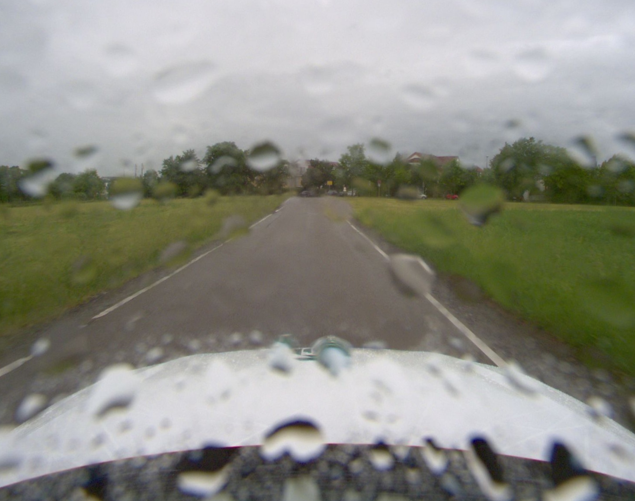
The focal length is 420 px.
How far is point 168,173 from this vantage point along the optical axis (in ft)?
236

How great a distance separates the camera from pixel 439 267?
845 cm

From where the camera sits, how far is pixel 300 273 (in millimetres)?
7819

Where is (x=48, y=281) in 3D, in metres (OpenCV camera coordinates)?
(-3.88, 0.43, 6.05)

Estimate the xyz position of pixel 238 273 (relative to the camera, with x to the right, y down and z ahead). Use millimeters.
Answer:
(-1505, 398, 7970)

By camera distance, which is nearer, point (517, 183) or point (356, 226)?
point (356, 226)

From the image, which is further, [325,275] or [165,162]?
[165,162]

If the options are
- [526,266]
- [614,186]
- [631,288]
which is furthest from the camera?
[614,186]

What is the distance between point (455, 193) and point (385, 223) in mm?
62644

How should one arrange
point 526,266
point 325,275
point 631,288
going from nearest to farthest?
point 631,288, point 526,266, point 325,275

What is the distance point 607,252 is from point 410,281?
328 centimetres

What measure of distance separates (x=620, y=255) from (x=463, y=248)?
264 cm

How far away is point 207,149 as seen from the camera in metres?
75.6

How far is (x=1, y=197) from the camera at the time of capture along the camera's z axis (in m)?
65.0

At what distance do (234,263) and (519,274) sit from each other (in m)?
5.44

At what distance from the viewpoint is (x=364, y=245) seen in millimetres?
11916

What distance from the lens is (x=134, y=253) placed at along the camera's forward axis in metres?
8.69

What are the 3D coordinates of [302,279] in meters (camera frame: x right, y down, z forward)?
(-0.27, 0.47, 7.32)

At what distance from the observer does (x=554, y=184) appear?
223 feet

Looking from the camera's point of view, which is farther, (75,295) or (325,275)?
(325,275)

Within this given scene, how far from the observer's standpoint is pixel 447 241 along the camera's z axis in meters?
10.0

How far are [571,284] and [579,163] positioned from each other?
70195mm

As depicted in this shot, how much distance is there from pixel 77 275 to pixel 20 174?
77.0 metres
